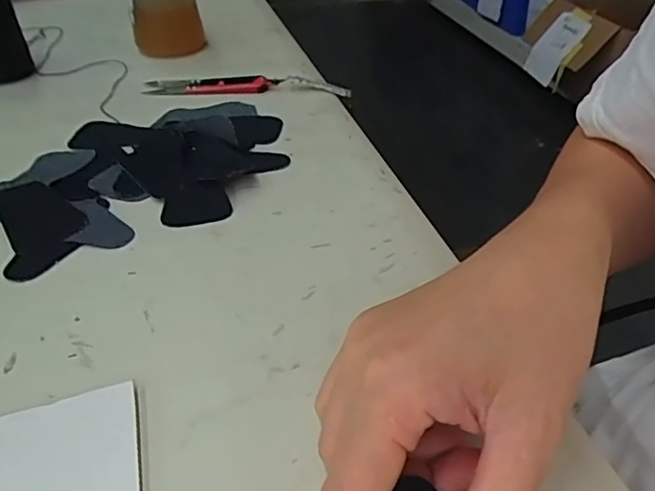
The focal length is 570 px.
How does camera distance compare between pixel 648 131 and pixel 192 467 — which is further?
pixel 648 131

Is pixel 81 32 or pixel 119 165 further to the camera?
pixel 81 32

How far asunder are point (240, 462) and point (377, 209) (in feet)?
0.589

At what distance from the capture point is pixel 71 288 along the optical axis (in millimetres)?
308

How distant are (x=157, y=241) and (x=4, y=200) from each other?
0.096 metres

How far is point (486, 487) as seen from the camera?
17.5 cm

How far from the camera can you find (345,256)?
1.055 ft

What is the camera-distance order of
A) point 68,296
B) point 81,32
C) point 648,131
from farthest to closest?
point 81,32
point 68,296
point 648,131

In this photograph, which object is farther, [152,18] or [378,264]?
[152,18]

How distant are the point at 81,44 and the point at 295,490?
53.0 cm

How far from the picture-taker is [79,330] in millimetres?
285

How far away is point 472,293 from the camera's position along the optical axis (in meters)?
0.195

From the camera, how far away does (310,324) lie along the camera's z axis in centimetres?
28.6

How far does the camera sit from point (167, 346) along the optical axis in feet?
0.907

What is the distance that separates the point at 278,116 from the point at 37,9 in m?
0.395

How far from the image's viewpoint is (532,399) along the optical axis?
0.179 meters

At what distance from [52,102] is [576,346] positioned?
468 millimetres

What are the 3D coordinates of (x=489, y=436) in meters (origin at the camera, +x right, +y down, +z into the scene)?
(0.052, 0.061, 0.181)

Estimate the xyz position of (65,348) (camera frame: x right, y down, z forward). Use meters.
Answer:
(-0.124, 0.049, 0.277)

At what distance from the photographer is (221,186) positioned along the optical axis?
0.367 meters

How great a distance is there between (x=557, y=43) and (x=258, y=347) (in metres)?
1.821

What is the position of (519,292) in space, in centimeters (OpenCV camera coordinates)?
(6.4, 1.6, 18.9)

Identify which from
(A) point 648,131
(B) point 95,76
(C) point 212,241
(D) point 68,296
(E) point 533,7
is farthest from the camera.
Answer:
(E) point 533,7
